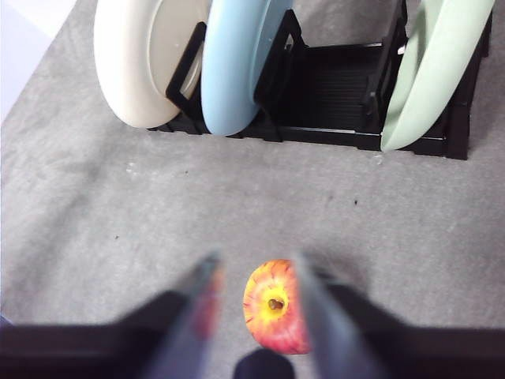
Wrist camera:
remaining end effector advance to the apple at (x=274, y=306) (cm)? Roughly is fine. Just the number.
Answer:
9
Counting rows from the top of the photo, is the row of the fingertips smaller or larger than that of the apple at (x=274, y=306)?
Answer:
smaller
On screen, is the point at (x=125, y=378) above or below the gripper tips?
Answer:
below
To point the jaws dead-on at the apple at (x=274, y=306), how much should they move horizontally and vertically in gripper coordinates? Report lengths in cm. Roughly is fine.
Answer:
1 to the right and 10 down
